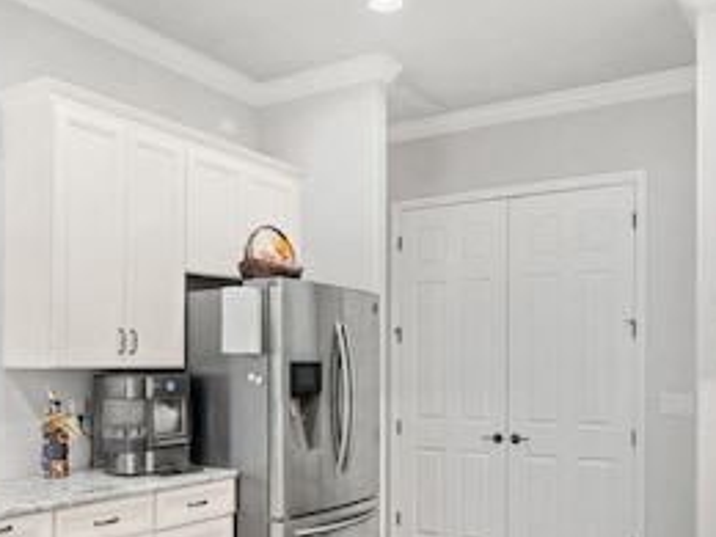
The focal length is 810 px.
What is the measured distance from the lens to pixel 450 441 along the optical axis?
5.09m

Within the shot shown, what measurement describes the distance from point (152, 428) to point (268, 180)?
153 cm

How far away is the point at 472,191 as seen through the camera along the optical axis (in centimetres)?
521

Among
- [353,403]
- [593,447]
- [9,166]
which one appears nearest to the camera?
[9,166]

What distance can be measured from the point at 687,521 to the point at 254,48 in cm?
336

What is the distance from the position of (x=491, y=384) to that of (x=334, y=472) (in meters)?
1.62

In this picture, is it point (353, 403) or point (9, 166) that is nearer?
point (9, 166)

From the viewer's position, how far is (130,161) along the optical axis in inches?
138

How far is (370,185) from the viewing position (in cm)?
435

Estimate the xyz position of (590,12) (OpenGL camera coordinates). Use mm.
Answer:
(1040, 1135, -3901)

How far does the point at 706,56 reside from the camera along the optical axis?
11.7ft

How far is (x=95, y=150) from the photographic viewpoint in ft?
10.9

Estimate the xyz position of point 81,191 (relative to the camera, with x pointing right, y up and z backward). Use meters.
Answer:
(-1.12, 0.30, -3.27)

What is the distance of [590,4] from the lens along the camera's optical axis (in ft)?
12.5

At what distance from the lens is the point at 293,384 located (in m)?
3.49

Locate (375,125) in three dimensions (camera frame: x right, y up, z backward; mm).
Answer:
(82, 730, -4382)

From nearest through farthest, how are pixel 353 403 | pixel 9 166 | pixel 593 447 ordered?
pixel 9 166 → pixel 353 403 → pixel 593 447

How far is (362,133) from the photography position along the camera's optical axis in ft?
14.4

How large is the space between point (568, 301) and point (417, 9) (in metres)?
1.93

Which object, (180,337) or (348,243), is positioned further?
(348,243)

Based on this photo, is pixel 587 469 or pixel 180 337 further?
pixel 587 469

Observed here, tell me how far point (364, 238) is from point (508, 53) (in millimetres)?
1186

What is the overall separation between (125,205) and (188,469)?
1.18 m
